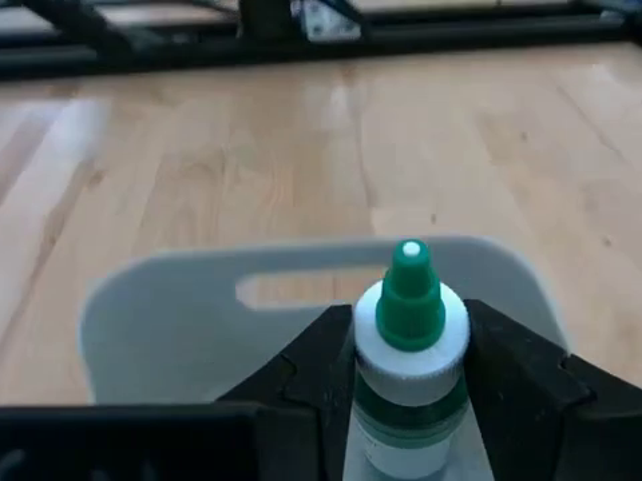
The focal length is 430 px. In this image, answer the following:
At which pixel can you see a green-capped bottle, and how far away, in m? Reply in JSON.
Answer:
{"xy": [407, 348], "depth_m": 0.091}

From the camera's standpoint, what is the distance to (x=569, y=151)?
0.962 feet

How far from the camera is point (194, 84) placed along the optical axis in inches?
15.57

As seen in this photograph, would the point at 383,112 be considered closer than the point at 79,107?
Yes

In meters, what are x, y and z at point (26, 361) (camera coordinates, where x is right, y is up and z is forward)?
(-0.137, -0.057, 0.216)

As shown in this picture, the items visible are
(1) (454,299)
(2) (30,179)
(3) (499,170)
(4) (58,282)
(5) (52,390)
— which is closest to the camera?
(1) (454,299)

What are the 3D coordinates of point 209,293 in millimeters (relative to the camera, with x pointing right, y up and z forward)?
(-37, -18, 151)

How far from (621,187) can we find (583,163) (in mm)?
31

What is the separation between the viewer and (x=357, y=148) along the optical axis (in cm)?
31.3

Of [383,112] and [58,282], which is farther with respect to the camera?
[383,112]

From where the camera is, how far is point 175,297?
149 millimetres

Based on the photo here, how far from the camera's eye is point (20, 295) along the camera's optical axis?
0.802 ft

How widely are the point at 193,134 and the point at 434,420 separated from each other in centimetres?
29.8

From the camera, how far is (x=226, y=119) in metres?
0.352

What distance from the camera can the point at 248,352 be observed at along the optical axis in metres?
0.172

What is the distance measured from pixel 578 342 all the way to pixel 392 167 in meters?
0.160

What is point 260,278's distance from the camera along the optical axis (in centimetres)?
23.7

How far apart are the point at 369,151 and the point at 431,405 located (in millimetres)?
236
